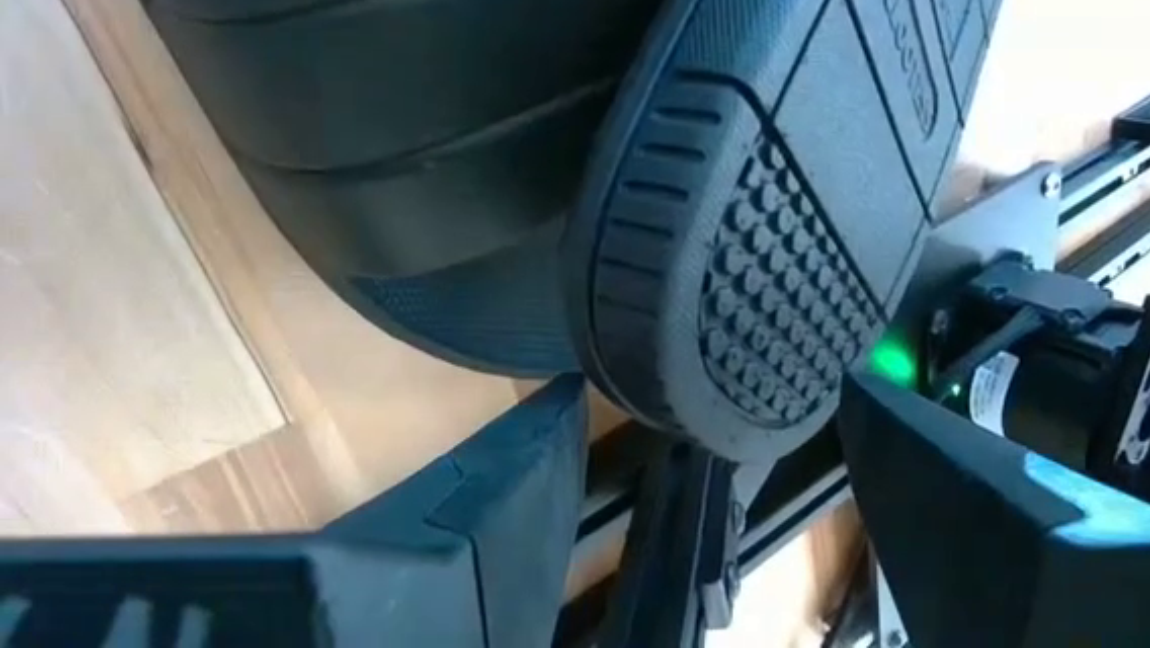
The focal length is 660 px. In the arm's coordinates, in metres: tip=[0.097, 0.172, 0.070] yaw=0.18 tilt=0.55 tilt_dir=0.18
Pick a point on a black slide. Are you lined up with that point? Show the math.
Black slide: pixel (770, 264)
Going straight down, the gripper lands at: (724, 399)
Gap right in the picture ≈ 0.003 m
Gap up in the picture ≈ 0.025 m
Picture right, in the arm's axes = (cos(yaw), sin(yaw)) = (cos(0.18), sin(0.18)) = (0.984, 0.179)
Picture up, in the arm's axes = (-sin(yaw), cos(yaw)) = (-0.179, 0.984)
Move = gap right × picture right + gap up × picture up = 0.003 × (0.984, 0.179) + 0.025 × (-0.179, 0.984) = (-0.002, 0.025) m
Target = tip + move = (0.097, 0.172) + (-0.002, 0.025) = (0.095, 0.197) m
Length of the move = √((-0.002)² + 0.025²) = 0.025 m
Lined up (within 0.02 m)? 0.025 ≥ 0.02, so no
